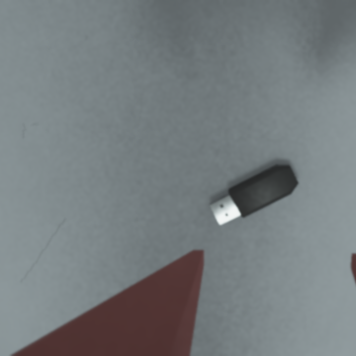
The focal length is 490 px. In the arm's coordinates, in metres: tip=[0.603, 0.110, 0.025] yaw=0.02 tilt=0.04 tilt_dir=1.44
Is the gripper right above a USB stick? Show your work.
USB stick: at (255, 193)
Going straight down, the gripper lands at: (265, 179)
Gap right in the image ≈ -0.005 m
Gap up in the image ≈ -0.007 m
Image right, in the arm's axes = (cos(yaw), sin(yaw)) = (cos(0.02), sin(0.02)) = (1.000, 0.020)
Image up, in the arm's axes = (-sin(yaw), cos(yaw)) = (-0.020, 1.000)
Move = gap right × image right + gap up × image up = -0.005 × (1.000, 0.020) + (-0.007) × (-0.020, 1.000) = (-0.005, -0.007) m
New position = tip + move = (0.603, 0.110) + (-0.005, -0.007) = (0.598, 0.103) m
Length of the move = √((-0.005)² + (-0.007)²) = 0.009 m
Lined up (within 0.02 m)? 0.009 < 0.02, so yes
